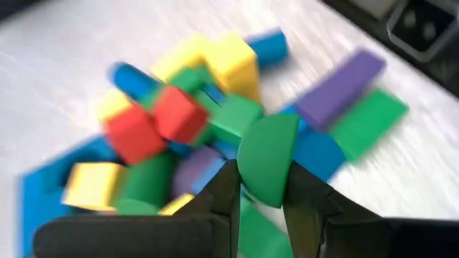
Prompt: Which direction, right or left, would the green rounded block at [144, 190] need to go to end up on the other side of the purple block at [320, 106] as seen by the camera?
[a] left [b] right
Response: b

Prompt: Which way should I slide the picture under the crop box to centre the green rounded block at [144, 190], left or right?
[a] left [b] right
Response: b

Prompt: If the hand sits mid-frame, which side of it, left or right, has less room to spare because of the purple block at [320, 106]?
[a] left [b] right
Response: b

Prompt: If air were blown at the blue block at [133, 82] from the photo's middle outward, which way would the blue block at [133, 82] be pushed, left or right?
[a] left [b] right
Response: a

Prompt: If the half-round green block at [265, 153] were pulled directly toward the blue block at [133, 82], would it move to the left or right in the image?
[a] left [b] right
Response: a

